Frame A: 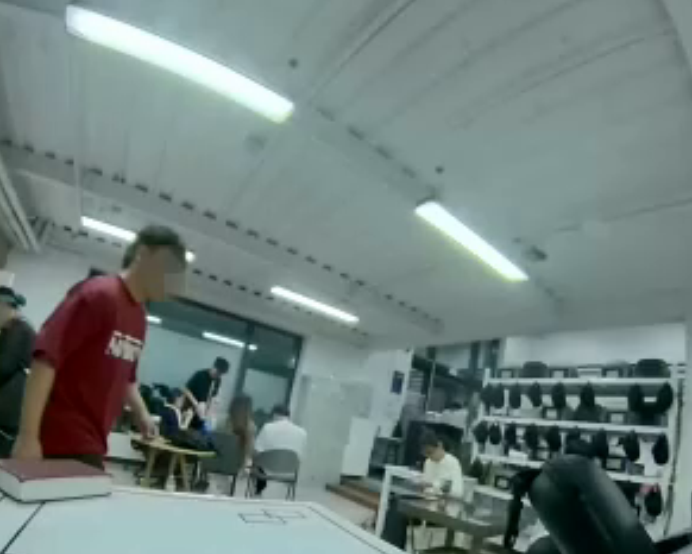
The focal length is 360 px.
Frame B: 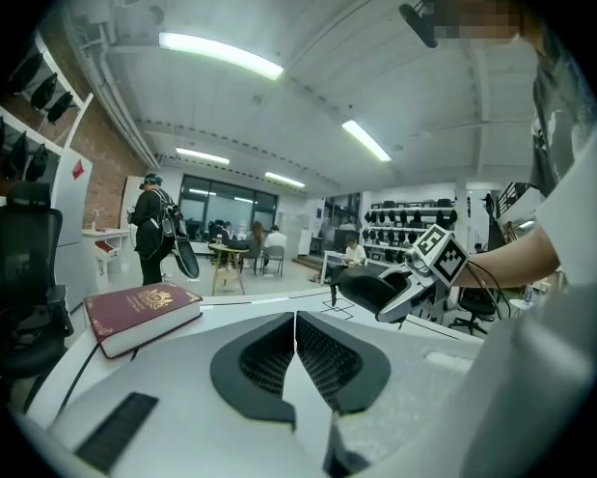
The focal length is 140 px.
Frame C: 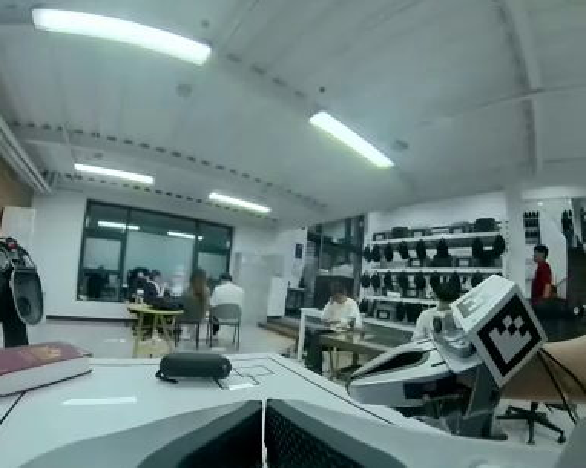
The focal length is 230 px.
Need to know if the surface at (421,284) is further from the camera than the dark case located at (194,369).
yep
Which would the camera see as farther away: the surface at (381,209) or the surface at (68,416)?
Of the surface at (381,209) and the surface at (68,416), the camera is farther from the surface at (381,209).
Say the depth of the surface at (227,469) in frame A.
The surface at (227,469) in frame A appears at a camera distance of 301 cm.
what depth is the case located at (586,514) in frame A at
The depth at the case located at (586,514) in frame A is 15 cm.
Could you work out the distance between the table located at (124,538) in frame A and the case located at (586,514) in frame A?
A string stretched from the table located at (124,538) in frame A to the case located at (586,514) in frame A would measure 64 cm.
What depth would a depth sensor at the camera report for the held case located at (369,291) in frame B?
The range from the camera to the held case located at (369,291) in frame B is 22 cm.
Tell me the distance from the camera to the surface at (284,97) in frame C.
The distance between the camera and the surface at (284,97) in frame C comes out to 217 cm.
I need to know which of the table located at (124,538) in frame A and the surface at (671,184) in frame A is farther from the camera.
Of the table located at (124,538) in frame A and the surface at (671,184) in frame A, the one sitting further away is the surface at (671,184) in frame A.
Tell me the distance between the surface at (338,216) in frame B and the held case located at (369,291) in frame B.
The held case located at (369,291) in frame B lies at a distance from the surface at (338,216) in frame B of about 515 cm.
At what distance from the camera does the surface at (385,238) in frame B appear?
The surface at (385,238) in frame B has a depth from the camera of 301 cm.
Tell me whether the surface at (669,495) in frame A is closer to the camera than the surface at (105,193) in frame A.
yep
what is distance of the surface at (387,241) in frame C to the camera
The estimated depth of the surface at (387,241) in frame C from the camera is 342 cm.
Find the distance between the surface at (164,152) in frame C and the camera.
The range from the camera to the surface at (164,152) in frame C is 320 cm.
